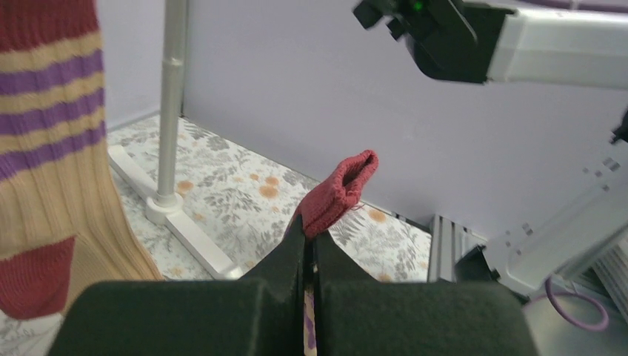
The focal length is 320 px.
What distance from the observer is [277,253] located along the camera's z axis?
9.8 cm

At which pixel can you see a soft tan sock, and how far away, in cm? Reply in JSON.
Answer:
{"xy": [337, 189], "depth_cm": 11.4}

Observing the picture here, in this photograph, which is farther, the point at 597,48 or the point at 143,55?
the point at 143,55

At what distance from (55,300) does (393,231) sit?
1.882 feet

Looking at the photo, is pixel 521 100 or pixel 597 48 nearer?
pixel 597 48

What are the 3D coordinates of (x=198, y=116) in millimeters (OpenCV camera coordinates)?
(-321, -179, 873)

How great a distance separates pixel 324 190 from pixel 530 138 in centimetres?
66.5

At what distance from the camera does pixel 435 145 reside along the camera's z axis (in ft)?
2.280

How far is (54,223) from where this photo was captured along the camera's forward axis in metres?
0.183

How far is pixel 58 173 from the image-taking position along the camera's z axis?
173mm

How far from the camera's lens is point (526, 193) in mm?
675

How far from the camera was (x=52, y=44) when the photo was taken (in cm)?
13.9

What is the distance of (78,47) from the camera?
0.151 metres

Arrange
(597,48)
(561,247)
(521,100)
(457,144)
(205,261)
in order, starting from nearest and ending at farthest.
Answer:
(597,48), (561,247), (205,261), (521,100), (457,144)

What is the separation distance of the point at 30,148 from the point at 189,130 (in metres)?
0.644

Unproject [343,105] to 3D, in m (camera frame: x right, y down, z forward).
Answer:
(0.063, -0.172, 0.726)

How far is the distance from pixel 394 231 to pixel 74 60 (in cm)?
61.1

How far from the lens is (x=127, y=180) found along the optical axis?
564 mm
